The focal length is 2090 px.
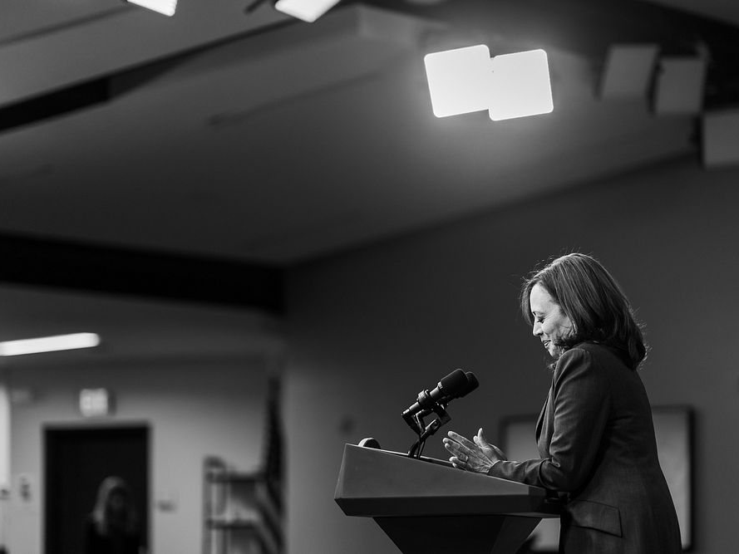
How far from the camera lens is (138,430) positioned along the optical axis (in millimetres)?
19069

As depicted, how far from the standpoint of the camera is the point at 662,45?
349 inches

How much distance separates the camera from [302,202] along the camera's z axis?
12362 mm

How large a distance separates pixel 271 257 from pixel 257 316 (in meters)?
0.47

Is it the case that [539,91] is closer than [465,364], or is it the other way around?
[539,91]

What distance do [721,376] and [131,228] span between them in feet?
13.7

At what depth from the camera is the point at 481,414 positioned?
12822 millimetres

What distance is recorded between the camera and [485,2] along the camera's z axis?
821 centimetres

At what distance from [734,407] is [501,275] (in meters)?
2.81

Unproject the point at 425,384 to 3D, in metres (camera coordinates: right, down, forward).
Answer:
(0.36, 0.70, 13.52)

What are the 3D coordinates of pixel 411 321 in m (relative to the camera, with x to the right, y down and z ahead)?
(0.28, 0.29, 13.90)

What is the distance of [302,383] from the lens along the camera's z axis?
15.5m

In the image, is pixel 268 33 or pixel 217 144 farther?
pixel 217 144

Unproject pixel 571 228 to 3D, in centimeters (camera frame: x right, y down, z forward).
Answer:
(117, -28, 1206)

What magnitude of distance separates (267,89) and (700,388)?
10.1ft

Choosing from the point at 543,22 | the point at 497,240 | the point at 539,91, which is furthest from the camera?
the point at 497,240

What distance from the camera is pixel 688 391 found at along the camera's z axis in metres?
10.7

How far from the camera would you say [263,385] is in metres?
18.3

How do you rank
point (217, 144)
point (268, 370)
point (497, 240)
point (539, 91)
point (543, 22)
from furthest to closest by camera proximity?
1. point (268, 370)
2. point (497, 240)
3. point (217, 144)
4. point (543, 22)
5. point (539, 91)

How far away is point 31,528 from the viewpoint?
18.3 metres

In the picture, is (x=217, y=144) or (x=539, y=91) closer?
(x=539, y=91)

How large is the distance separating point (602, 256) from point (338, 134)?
86.4 inches

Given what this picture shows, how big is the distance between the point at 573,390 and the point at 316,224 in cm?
982
